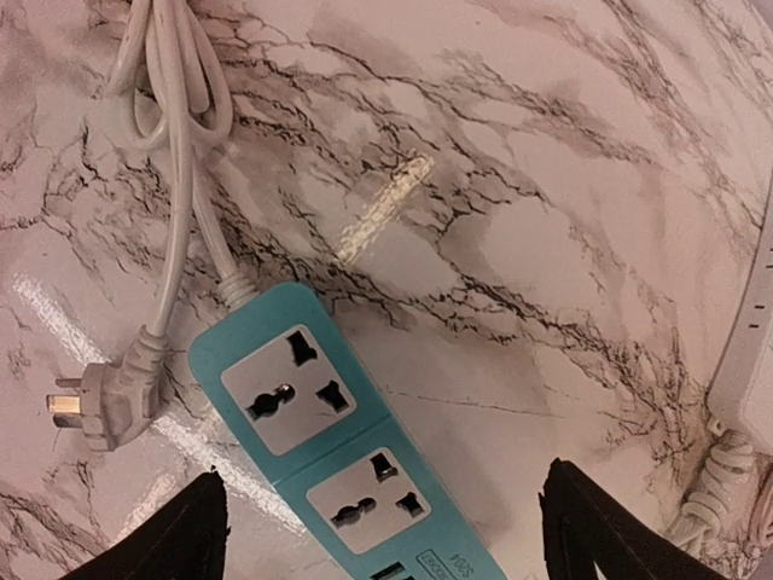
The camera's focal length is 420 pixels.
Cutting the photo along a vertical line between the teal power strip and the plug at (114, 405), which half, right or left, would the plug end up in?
left
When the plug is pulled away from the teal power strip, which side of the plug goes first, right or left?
left
